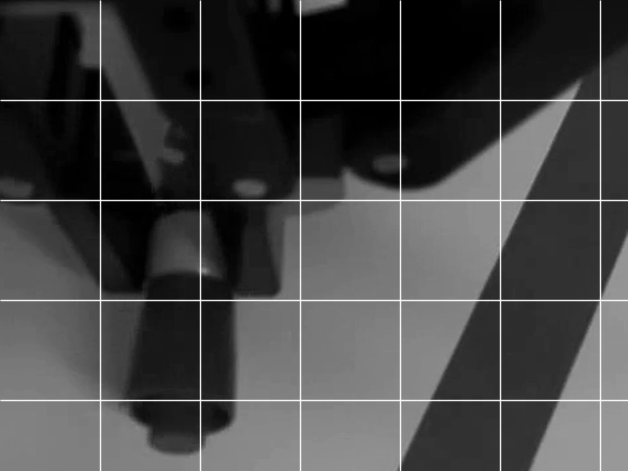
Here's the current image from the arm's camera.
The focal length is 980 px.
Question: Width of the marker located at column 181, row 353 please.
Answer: 0.015 m.

